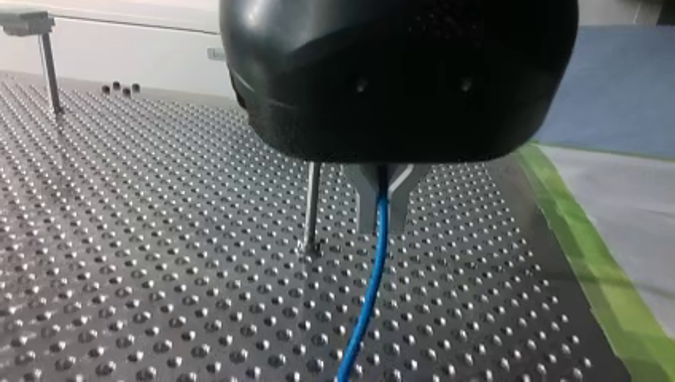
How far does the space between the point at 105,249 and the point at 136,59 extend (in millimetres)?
972

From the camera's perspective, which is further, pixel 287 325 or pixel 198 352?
pixel 287 325

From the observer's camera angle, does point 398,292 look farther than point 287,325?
Yes

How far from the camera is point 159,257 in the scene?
326 millimetres

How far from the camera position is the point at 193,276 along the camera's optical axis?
310 millimetres

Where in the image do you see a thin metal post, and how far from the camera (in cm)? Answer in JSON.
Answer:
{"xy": [311, 209], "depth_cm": 34.1}

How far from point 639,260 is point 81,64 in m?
1.23

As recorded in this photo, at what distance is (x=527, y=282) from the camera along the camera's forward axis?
1.128 ft

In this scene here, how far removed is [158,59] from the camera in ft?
3.79

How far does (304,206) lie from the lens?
42.0cm

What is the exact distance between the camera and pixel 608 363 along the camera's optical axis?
0.28m

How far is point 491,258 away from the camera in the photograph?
37.5 cm

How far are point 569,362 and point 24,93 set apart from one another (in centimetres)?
69.5

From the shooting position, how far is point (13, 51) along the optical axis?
1159 millimetres

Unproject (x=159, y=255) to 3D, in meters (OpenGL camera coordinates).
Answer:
(-0.124, -0.033, -0.328)

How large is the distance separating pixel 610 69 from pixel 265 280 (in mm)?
899

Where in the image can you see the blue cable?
(370, 295)

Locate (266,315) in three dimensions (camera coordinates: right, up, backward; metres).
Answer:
(-0.045, -0.064, -0.283)

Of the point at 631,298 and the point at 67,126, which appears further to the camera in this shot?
the point at 67,126
